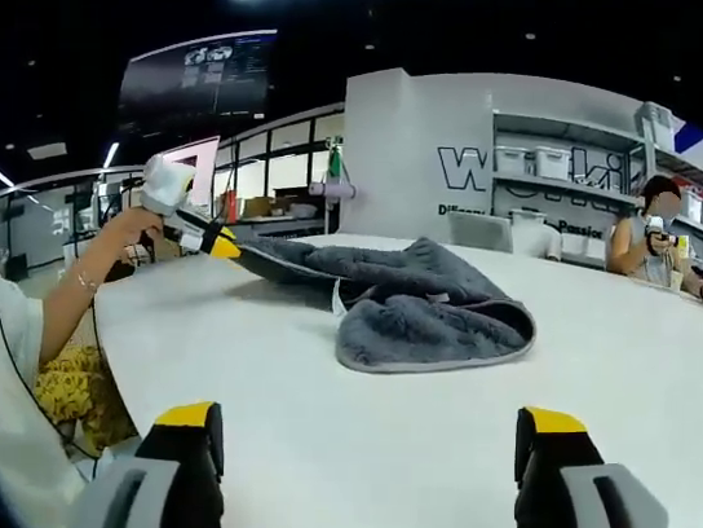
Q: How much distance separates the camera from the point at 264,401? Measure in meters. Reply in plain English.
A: Around 0.181 meters.
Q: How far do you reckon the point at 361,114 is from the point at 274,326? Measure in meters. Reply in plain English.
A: My estimate is 3.055 meters.
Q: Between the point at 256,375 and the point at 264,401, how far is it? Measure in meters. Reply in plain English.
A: Around 0.038 meters, point to point.
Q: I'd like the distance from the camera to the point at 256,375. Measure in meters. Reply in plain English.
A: Its depth is about 0.214 meters.
